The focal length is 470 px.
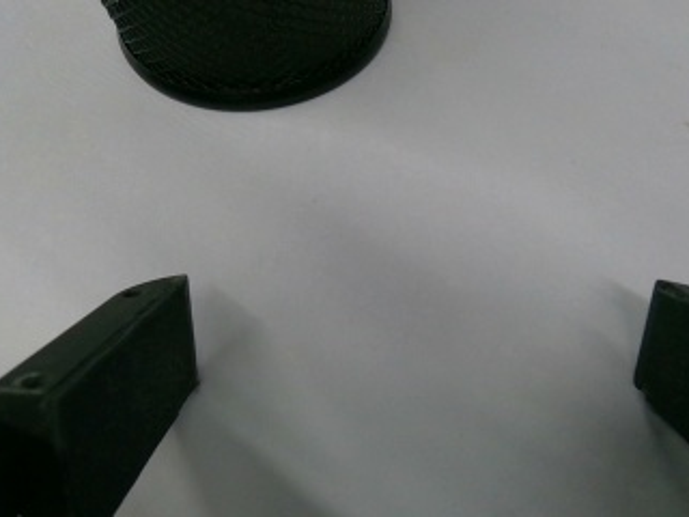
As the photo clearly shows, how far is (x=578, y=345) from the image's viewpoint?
9.7 centimetres

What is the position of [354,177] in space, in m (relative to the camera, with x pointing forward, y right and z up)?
(0.119, 0.003, 0.021)

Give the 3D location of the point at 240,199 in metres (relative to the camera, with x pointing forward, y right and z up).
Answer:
(0.118, -0.026, 0.015)

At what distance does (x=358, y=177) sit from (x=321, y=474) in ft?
0.23

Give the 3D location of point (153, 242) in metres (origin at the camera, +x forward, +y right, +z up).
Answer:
(0.114, -0.045, 0.004)

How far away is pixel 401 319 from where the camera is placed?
0.335 feet

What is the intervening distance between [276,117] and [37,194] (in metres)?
0.06

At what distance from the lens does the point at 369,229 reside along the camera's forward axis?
11.3 centimetres

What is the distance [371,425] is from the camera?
93 millimetres

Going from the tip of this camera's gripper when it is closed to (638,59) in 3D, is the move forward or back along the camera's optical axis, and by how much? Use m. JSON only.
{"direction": "forward", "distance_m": 0.022}

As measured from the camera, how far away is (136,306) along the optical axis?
2.80 inches

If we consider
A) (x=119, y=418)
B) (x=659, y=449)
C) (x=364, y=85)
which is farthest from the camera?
(x=364, y=85)

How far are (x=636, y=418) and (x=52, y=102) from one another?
6.52 inches

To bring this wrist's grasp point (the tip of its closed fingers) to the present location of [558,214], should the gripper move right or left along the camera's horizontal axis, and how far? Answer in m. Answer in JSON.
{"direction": "right", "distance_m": 0.038}

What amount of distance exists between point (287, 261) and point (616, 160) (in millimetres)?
88

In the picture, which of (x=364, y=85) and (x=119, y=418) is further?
(x=364, y=85)

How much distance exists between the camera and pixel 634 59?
13.4 centimetres

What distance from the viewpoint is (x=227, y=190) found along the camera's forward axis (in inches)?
4.70

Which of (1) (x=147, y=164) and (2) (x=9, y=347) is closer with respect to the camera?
(2) (x=9, y=347)

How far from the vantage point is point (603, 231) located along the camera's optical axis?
0.358 ft

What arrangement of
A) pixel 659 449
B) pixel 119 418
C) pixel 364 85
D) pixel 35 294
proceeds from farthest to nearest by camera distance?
1. pixel 364 85
2. pixel 35 294
3. pixel 659 449
4. pixel 119 418

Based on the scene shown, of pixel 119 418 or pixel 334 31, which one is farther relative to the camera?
pixel 334 31

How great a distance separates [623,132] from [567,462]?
8.7 cm

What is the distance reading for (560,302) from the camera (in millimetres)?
102

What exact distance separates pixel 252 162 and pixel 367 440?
0.242 feet

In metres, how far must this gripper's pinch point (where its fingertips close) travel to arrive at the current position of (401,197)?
0.02

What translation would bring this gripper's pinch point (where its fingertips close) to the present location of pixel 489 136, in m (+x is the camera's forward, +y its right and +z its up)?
(0.012, 0.025, 0.039)
